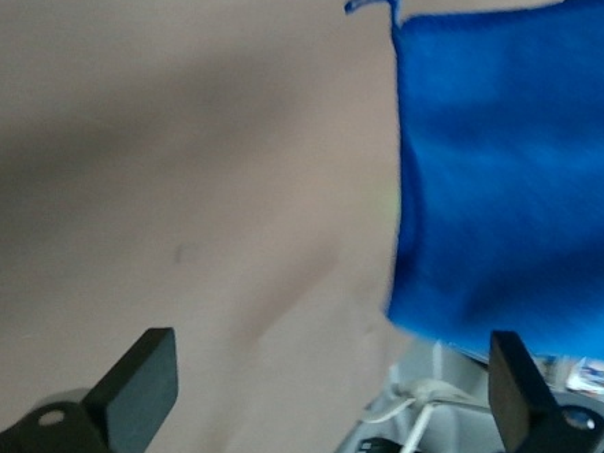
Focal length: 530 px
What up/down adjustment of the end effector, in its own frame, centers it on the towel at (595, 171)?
up by 6 centimetres
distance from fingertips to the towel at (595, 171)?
roughly 11 centimetres
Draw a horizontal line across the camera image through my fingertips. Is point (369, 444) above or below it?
below
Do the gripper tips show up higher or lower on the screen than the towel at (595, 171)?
lower
